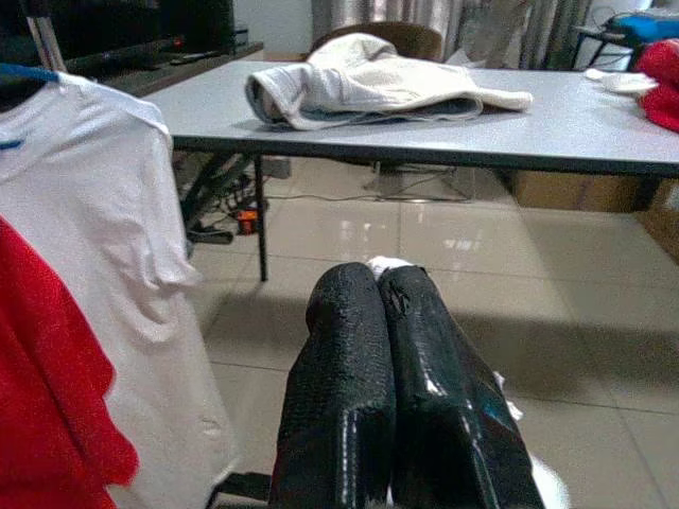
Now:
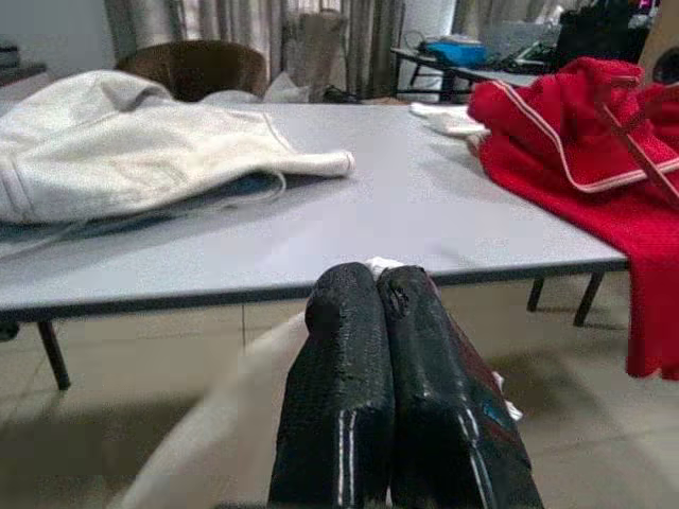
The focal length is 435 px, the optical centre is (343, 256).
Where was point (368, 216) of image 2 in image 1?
[539, 133]
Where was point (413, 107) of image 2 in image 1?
[588, 73]
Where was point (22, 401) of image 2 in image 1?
[242, 282]
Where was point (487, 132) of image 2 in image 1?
[656, 86]
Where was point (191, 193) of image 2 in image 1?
[422, 104]
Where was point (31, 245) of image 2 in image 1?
[336, 122]
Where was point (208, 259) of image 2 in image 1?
[432, 140]
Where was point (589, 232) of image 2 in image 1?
out of view
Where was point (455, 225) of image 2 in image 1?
[608, 142]
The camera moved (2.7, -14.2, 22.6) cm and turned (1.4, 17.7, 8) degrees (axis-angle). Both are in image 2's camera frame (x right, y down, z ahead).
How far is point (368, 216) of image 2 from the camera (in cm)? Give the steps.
In image 1: (539, 133)
Lens distortion: small
Corrected for the turn = (539, 133) rotated by (-1.4, -17.7, -8) degrees = (376, 138)
Disparity in y = 138 − 216 = -78 px
Pixels from centre = 138 − 256 = -118 px
Depth = (focal length × move down − pixels from centre × move ahead) ÷ disparity = (435 × (-14.2) − (-118) × 22.6) ÷ (-78) = (-6177 − (-2666.8)) ÷ (-78) = -3510.2 ÷ (-78) = 45.0 cm
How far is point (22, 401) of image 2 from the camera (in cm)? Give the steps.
In image 1: (242, 282)
Lens distortion: small
Corrected for the turn = (242, 282) rotated by (-1.4, -17.7, -8) degrees = (90, 323)
Disparity in y = 323 − 401 = -78 px
Pixels from centre = 323 − 256 = 67 px
Depth = (focal length × move down − pixels from centre × move ahead) ÷ disparity = (435 × (-14.2) − 67 × 22.6) ÷ (-78) = (-6177 − 1514.2) ÷ (-78) = -7691.2 ÷ (-78) = 98.6 cm
